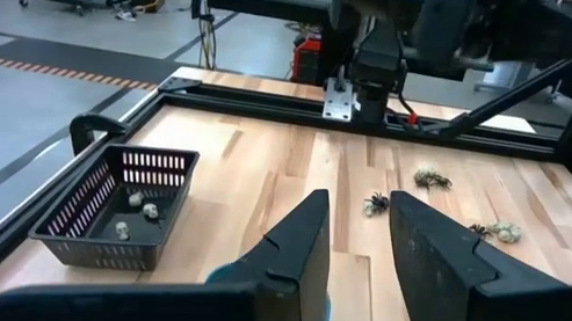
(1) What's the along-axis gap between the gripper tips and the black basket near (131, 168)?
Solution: 32.2 cm
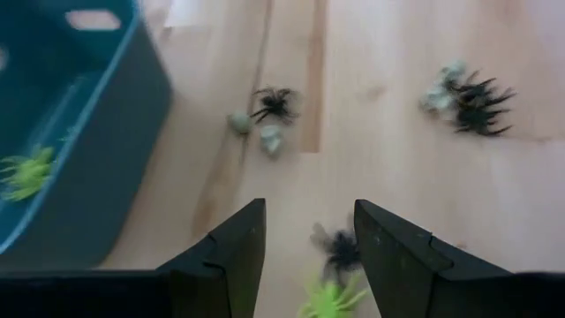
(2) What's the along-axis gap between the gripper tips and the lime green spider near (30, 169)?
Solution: 6.2 cm
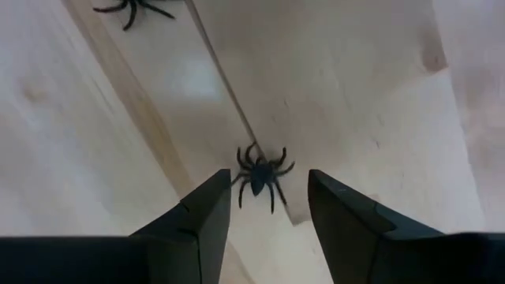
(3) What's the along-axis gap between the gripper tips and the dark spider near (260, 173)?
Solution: 1.0 cm
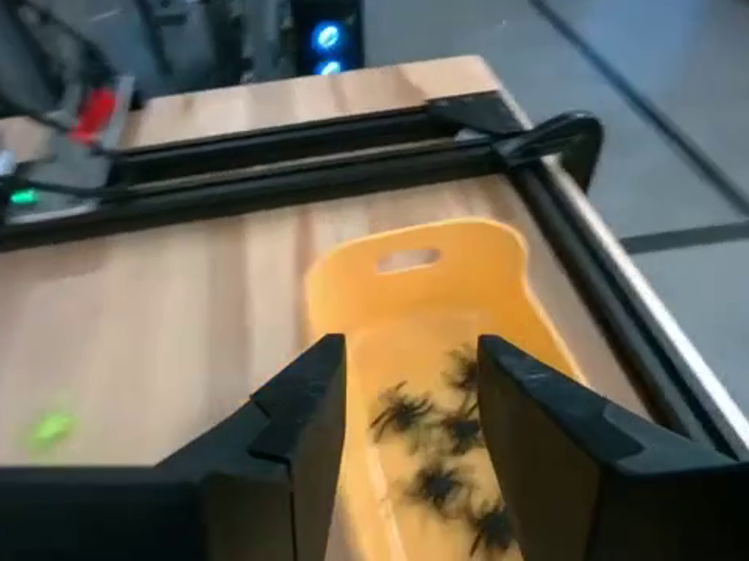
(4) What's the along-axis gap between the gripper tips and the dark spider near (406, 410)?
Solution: 10.4 cm
